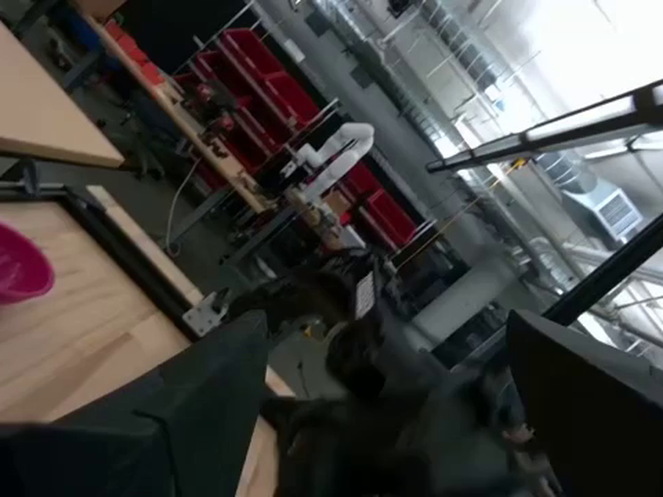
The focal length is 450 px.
From this vantage point, how far off is the spot at pixel (568, 71)? -> about 10.1ft
How much distance lies between the spot at pixel (131, 268) and the spot at pixel (551, 286), point to point? -> about 14.8ft
Does the camera see the spot at pixel (409, 142) at a greater distance than the spot at pixel (361, 153)? (yes/no) -> yes
the depth at the spot at pixel (551, 287)? -> about 14.6ft
Tell me how far into the scene the spot at pixel (582, 62) sits, measured from the camera. -> about 9.6ft
Which is at less depth: the spot at pixel (551, 286) or the spot at pixel (131, 268)? -> the spot at pixel (131, 268)
